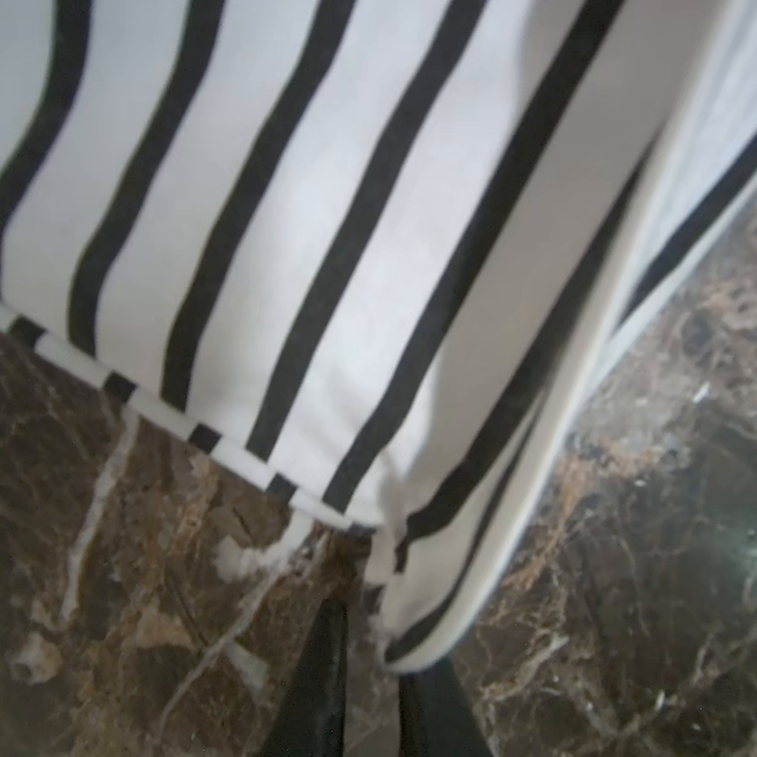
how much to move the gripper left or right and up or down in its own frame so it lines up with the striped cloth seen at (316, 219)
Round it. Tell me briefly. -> Go 1 cm to the left and 8 cm up.
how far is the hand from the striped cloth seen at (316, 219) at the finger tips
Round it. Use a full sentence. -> Measured from the fingertips, the striped cloth seen at (316, 219) is 8 cm away.
